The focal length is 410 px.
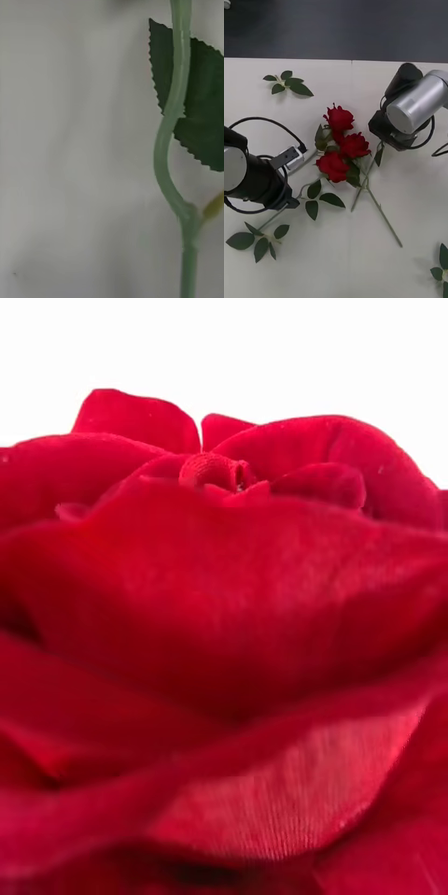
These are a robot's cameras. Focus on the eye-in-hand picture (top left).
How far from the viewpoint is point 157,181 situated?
15.1 cm

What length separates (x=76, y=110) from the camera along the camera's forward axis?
0.473ft

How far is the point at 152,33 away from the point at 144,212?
0.066 meters

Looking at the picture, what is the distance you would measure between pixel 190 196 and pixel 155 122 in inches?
1.25

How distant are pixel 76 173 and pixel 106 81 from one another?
34mm

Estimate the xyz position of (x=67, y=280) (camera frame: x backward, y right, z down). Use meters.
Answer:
(-0.154, -0.016, 0.048)

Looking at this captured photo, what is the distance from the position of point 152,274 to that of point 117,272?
13mm

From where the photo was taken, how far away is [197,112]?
0.133 meters

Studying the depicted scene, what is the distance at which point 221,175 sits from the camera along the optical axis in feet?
0.518

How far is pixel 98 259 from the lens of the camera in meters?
0.154

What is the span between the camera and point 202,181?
6.18 inches

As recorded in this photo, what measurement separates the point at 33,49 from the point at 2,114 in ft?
0.080

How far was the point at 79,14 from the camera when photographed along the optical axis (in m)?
0.139

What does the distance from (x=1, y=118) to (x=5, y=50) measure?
23 millimetres

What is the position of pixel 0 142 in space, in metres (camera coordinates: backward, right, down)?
(-0.141, -0.038, -0.002)

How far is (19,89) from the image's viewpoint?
0.458 feet

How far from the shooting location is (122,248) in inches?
6.13

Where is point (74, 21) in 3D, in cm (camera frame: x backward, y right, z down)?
(-13.9, -1.3, -4.4)
